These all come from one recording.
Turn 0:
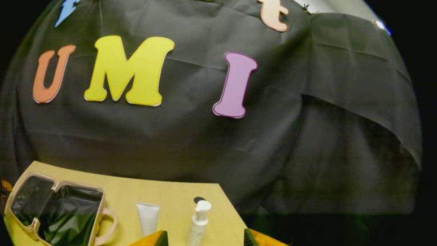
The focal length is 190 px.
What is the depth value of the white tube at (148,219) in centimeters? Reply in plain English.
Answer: About 36.7 cm from the camera.
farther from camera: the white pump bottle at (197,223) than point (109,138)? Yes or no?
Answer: no
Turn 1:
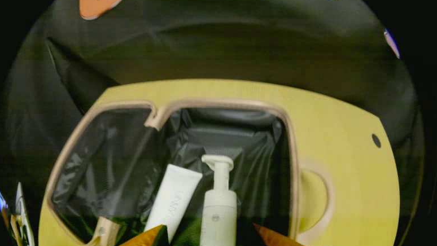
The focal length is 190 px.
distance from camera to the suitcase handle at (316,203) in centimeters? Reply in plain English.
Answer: The depth is 25.1 cm.
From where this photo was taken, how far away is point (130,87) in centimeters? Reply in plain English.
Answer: That's 46.2 cm.
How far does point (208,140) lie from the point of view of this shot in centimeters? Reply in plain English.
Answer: The depth is 32.0 cm.
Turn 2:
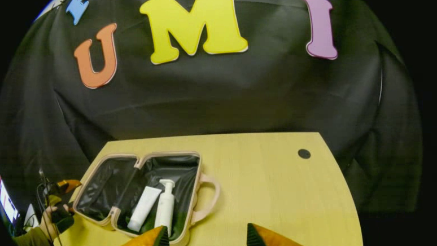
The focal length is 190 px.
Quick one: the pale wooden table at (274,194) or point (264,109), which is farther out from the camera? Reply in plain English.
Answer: Point (264,109) lies farther out.
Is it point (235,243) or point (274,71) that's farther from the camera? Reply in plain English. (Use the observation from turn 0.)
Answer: It's point (274,71).
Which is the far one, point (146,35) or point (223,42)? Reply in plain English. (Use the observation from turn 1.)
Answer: Point (223,42) is further.
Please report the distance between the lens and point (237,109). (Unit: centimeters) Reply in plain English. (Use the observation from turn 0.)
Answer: Depth: 82.3 cm.
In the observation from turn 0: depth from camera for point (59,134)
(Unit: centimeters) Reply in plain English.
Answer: 58.5 cm or so.
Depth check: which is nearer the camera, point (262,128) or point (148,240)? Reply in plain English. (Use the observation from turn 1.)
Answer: Should be point (148,240).
